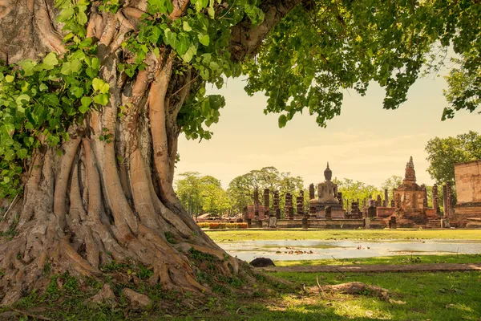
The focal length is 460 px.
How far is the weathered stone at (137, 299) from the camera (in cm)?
416.0
